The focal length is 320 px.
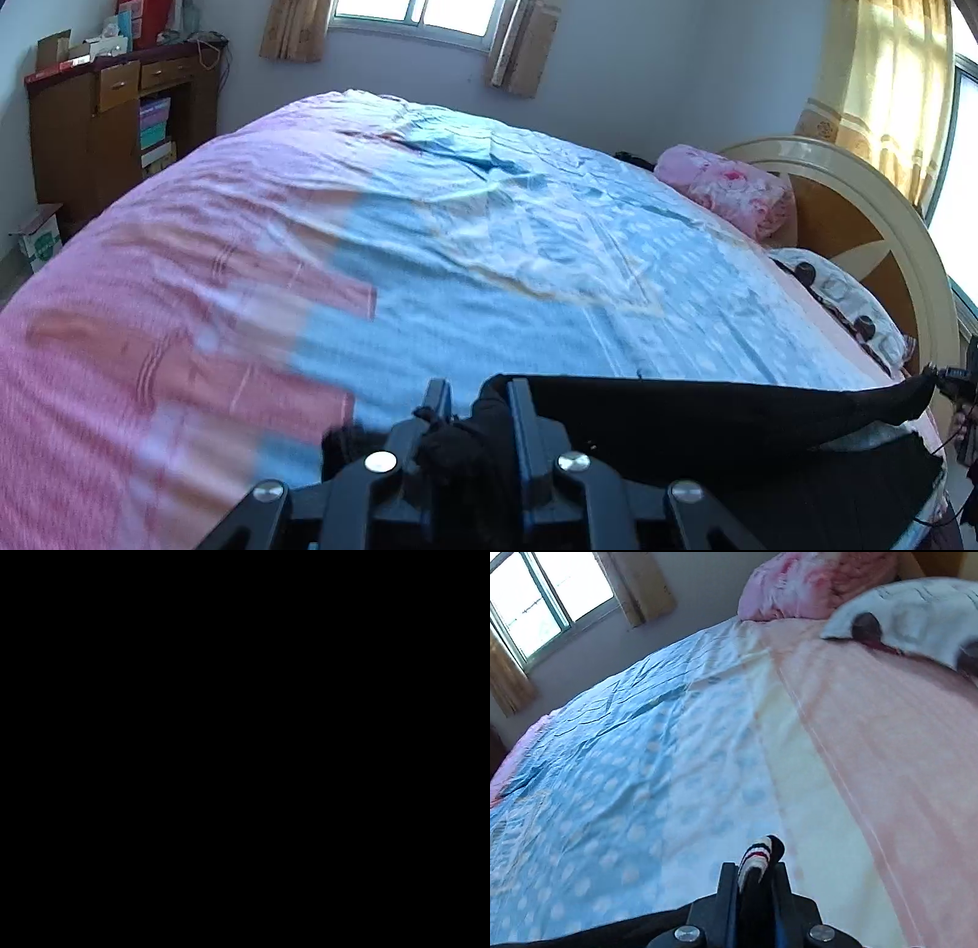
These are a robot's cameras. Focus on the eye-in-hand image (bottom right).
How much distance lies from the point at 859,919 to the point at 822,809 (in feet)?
0.453

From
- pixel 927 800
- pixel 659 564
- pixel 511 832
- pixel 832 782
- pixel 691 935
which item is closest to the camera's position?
pixel 691 935

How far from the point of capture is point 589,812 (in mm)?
513

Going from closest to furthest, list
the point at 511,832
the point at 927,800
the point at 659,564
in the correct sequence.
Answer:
the point at 927,800 → the point at 511,832 → the point at 659,564

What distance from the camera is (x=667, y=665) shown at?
108.0 centimetres

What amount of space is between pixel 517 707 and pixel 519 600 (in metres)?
0.869

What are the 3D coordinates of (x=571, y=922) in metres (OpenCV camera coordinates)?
(-0.220, 0.220, 0.330)

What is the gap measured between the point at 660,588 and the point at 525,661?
1.237 meters

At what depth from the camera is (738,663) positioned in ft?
2.467

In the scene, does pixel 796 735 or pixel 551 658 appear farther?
pixel 551 658

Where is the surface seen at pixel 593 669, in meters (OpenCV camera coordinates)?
(-1.048, -0.629, 2.147)

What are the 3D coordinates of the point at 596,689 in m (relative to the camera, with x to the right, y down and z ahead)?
(-0.624, -0.286, 1.325)

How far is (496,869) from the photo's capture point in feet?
1.731

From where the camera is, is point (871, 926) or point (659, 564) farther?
point (659, 564)

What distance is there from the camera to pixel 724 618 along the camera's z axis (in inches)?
81.35

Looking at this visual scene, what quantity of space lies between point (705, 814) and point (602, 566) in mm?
1980

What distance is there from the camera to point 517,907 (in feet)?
1.333

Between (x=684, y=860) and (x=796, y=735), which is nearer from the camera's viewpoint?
(x=684, y=860)

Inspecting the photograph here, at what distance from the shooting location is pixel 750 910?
0.099 metres

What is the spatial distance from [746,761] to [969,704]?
32.5 centimetres

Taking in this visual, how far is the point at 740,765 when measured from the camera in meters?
0.444

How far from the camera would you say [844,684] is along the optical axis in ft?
1.621

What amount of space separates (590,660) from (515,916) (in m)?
2.088
